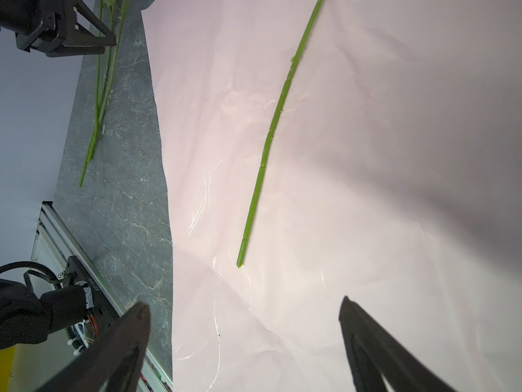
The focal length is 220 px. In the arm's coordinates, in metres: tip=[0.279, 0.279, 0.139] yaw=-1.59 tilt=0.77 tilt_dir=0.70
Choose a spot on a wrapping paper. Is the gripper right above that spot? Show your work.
Wrapping paper: pixel (405, 213)
Where the gripper would land: (315, 259)
Gap right in the image ~ 0.068 m
Gap up in the image ~ 0.039 m
Image right, in the arm's axes = (cos(yaw), sin(yaw)) = (cos(-1.59), sin(-1.59)) = (-0.019, -1.000)
Image up, in the arm's axes = (-sin(yaw), cos(yaw)) = (1.000, -0.019)
Move = gap right * image right + gap up * image up = 0.068 * (-0.019, -1.000) + 0.039 * (1.000, -0.019) = (0.038, -0.069) m
New position = tip + move = (0.279, 0.279) + (0.038, -0.069) = (0.317, 0.210) m
Length of the move = sqrt(0.038**2 + (-0.069)**2) = 0.079 m
Lined up (within 0.02 m)? 0.079 >= 0.02, so no
